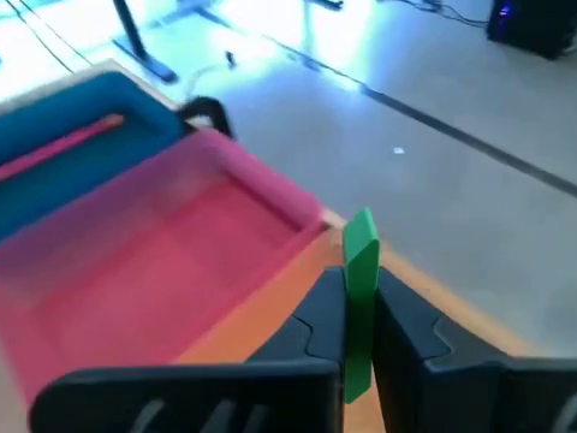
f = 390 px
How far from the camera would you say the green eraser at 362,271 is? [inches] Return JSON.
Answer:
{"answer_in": 3.5}
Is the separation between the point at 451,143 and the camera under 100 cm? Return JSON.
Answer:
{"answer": false}
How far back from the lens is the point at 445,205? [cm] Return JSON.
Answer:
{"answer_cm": 157.5}
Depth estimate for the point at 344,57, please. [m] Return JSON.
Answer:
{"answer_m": 2.459}
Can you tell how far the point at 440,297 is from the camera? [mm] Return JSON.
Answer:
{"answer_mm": 298}
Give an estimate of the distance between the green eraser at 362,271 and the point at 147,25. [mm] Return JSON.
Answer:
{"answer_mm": 3313}
